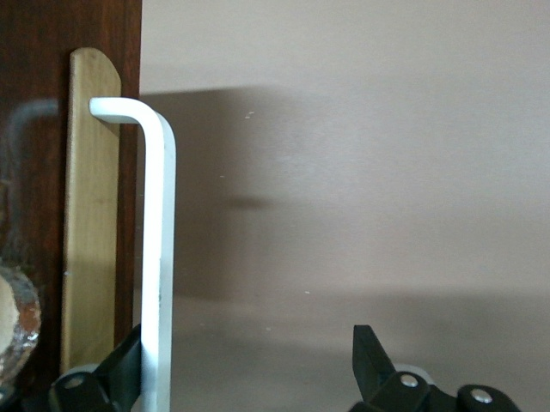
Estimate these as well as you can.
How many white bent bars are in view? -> There is one white bent bar.
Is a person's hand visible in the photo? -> No, none is visible.
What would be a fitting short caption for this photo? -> Robot gripper near a door handle
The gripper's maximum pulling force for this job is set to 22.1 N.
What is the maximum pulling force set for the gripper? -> The maximum pulling force is set to 22.1 N.
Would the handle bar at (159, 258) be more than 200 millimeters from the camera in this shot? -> No
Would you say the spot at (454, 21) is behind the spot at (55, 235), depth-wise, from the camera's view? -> Yes
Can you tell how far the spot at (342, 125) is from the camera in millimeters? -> Approx. 262 millimeters
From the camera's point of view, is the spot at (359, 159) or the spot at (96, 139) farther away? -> The spot at (359, 159)
